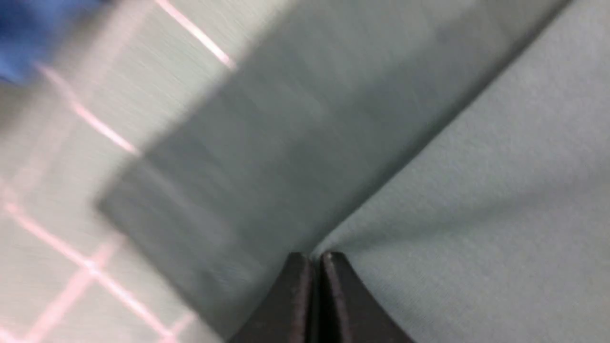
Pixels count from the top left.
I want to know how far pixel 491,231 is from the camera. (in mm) 136 millimeters
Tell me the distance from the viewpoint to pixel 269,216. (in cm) 15 centimeters
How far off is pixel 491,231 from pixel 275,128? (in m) 0.08 meters
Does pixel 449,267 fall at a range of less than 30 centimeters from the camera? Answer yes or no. yes
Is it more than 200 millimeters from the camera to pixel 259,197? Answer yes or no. no
